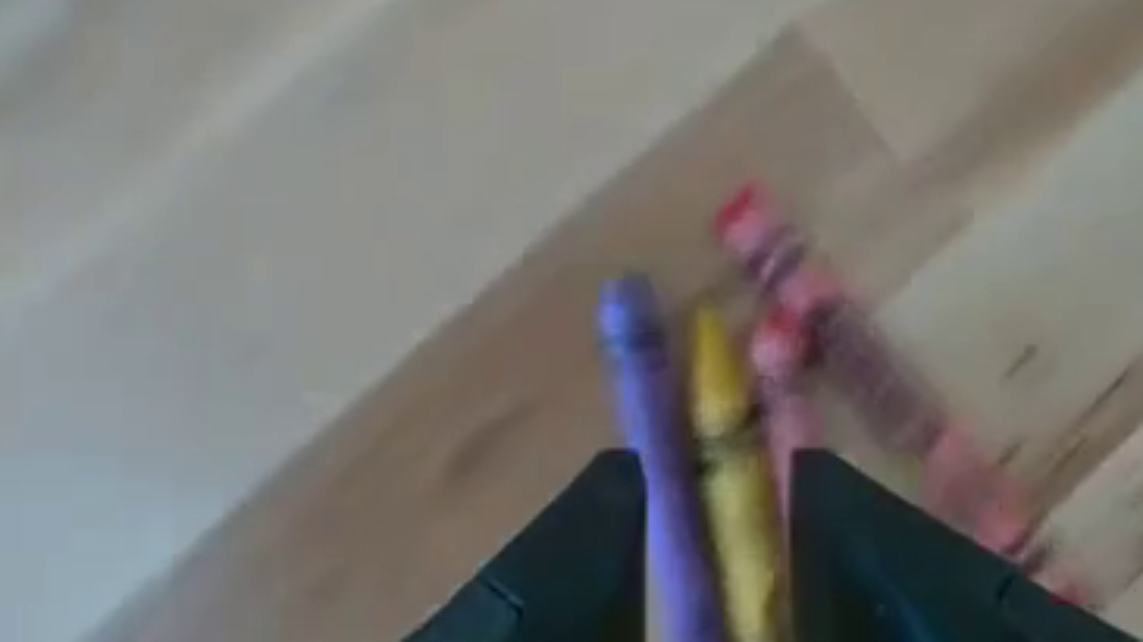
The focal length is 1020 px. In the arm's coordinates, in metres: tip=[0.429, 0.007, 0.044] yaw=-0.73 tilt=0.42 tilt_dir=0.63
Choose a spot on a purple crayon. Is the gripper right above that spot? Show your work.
Purple crayon: pixel (671, 533)
Spot straight below the gripper: (667, 466)
Error right in the picture: about 0.002 m
Error up in the picture: about -0.011 m
Picture right, in the arm's axes = (cos(yaw), sin(yaw)) = (cos(-0.73), sin(-0.73)) = (0.745, -0.667)
Picture up, in the arm's axes = (-sin(yaw), cos(yaw)) = (0.667, 0.745)
Move = error right * picture right + error up * picture up = 0.002 * (0.745, -0.667) + (-0.011) * (0.667, 0.745) = (-0.006, -0.010) m
New position = tip + move = (0.429, 0.007) + (-0.006, -0.010) = (0.423, -0.003) m
Distance to move = sqrt((-0.006)^2 + (-0.010)^2) = 0.012 m
Lined up (within 0.02 m)? 0.012 < 0.02, so yes
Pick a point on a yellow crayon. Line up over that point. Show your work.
Yellow crayon: pixel (737, 571)
Spot straight below the gripper: (667, 466)
Error right in the picture: about 0.011 m
Error up in the picture: about -0.017 m
Picture right, in the arm's axes = (cos(yaw), sin(yaw)) = (cos(-0.73), sin(-0.73)) = (0.745, -0.667)
Picture up, in the arm's axes = (-sin(yaw), cos(yaw)) = (0.667, 0.745)
Move = error right * picture right + error up * picture up = 0.011 * (0.745, -0.667) + (-0.017) * (0.667, 0.745) = (-0.003, -0.020) m
New position = tip + move = (0.429, 0.007) + (-0.003, -0.020) = (0.426, -0.013) m
Distance to move = sqrt((-0.003)^2 + (-0.020)^2) = 0.02022 m
Lined up already (within 0.02 m)? 0.02022 >= 0.02, so no
